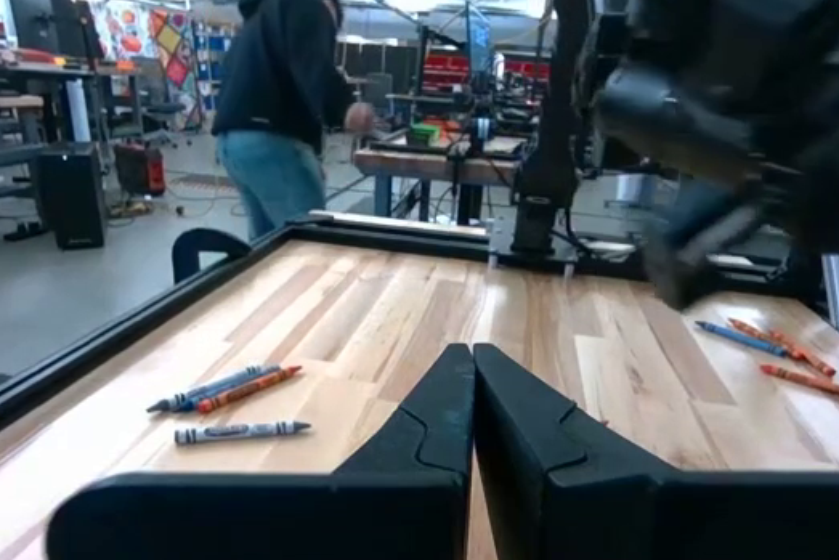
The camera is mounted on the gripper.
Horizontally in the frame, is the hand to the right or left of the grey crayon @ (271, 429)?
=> right
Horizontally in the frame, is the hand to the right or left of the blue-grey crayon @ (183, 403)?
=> right
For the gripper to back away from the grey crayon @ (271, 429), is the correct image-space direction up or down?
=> up
